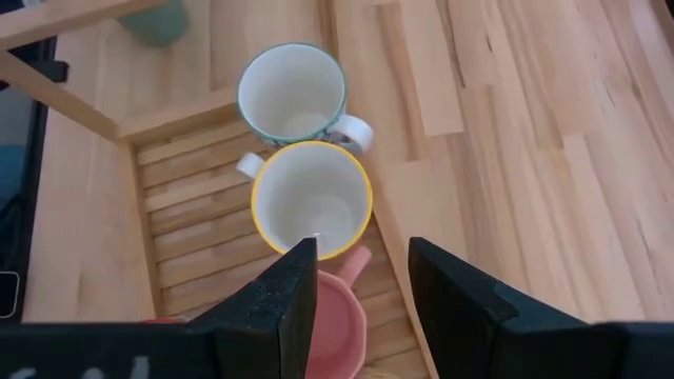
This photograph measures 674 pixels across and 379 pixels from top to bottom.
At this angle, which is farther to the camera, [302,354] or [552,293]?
[552,293]

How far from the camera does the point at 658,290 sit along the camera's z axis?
312 millimetres

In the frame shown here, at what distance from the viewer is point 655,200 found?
333 millimetres

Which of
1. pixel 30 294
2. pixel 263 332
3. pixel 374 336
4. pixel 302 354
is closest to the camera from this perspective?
pixel 263 332

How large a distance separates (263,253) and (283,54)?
0.611ft

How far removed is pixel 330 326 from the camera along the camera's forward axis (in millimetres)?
305

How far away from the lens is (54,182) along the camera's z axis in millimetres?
377

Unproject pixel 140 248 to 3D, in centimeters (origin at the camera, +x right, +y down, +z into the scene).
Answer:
(-19.2, 5.7, 33.4)

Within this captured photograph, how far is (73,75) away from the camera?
41.3cm

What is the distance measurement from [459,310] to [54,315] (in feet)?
1.373

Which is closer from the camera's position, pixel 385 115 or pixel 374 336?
pixel 374 336

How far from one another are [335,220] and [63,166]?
1.035 ft

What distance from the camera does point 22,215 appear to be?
1.210 feet

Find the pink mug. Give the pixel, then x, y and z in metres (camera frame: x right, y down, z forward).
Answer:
[337, 326], at (0.002, 0.121, 0.305)

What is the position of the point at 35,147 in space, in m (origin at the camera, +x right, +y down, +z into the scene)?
(-0.348, -0.050, 0.392)

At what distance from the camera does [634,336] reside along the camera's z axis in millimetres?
35

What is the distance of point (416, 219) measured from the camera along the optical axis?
13.45 inches

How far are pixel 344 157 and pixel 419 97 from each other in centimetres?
17.1
